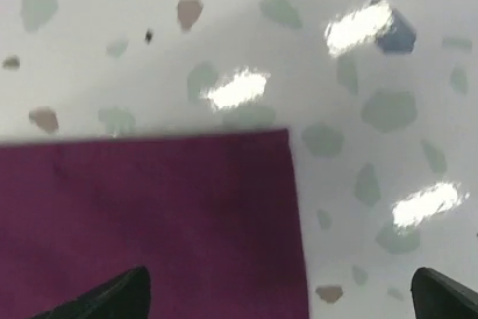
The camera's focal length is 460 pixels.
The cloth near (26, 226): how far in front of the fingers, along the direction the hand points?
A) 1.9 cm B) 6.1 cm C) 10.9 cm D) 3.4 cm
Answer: D) 3.4 cm
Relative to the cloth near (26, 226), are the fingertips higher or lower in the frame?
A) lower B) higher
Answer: A) lower
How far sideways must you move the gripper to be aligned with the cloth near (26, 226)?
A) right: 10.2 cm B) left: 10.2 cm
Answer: B) left: 10.2 cm
